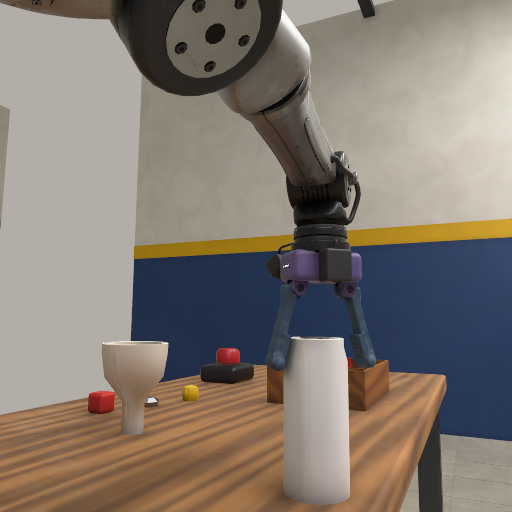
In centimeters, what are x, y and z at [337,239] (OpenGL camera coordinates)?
(9.2, 1.9, -52.8)

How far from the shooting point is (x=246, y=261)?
531.2 centimetres

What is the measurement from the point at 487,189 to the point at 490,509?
9.266ft

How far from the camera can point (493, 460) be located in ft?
11.392

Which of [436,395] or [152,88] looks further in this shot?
[152,88]

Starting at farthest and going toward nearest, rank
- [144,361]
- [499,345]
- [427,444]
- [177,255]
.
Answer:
[177,255]
[499,345]
[427,444]
[144,361]

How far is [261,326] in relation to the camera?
5135mm

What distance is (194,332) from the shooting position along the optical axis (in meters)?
5.483

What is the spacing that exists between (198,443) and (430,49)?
5034 mm

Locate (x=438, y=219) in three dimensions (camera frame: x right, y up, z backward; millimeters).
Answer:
(1760, 352, -4498)

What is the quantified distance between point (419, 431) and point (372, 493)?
1.151 feet

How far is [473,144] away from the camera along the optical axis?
175.15 inches

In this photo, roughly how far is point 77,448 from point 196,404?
37.2 cm

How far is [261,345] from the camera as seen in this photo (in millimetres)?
5108

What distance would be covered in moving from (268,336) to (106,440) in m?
4.426

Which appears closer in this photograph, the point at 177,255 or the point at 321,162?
the point at 321,162

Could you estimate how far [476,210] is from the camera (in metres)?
4.366

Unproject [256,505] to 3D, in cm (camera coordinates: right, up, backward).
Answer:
(0.1, -25.2, -47.1)

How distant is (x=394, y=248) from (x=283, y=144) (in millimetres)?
4431

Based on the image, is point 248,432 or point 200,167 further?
point 200,167

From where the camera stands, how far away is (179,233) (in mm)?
5747

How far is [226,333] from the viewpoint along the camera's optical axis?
5.305 m

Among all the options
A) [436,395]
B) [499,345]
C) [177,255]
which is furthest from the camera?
[177,255]
